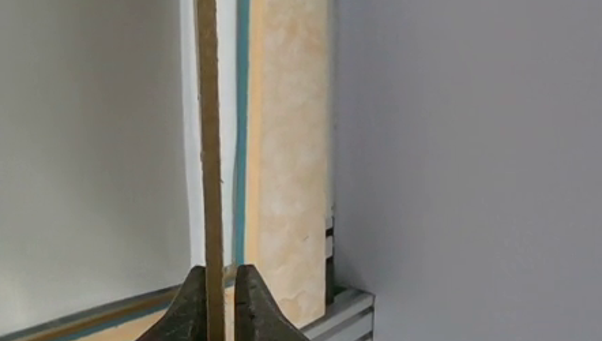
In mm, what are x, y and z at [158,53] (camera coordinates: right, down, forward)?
(-92, -74, 373)

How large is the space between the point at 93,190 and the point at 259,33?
169 millimetres

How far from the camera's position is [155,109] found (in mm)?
379

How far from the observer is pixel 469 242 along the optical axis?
1.703 feet

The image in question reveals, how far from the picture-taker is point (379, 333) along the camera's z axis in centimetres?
61.3

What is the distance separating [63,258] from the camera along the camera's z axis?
0.346 m

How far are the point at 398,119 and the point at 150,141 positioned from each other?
0.799 feet

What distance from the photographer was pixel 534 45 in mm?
450

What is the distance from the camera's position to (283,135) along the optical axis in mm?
475

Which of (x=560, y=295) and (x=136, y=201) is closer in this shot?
(x=136, y=201)

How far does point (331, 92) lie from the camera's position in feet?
1.818

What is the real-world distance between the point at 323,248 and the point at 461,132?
0.155m

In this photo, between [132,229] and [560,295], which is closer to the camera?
[132,229]

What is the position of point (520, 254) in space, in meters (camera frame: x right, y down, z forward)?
(0.175, 0.068, 0.489)

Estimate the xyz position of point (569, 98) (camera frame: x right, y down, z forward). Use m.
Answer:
(0.190, -0.050, 0.440)

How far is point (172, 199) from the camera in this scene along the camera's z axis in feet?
1.314

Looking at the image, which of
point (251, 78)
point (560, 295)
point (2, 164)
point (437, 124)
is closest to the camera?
point (2, 164)

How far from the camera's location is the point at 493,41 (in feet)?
1.534

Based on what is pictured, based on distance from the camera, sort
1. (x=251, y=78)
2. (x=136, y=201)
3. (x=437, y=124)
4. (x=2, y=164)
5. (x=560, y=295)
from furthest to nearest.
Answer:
(x=437, y=124)
(x=560, y=295)
(x=251, y=78)
(x=136, y=201)
(x=2, y=164)

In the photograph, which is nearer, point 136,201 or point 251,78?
point 136,201

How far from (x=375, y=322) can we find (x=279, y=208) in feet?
0.669

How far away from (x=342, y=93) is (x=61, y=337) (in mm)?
333

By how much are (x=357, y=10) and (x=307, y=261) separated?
22.6 cm
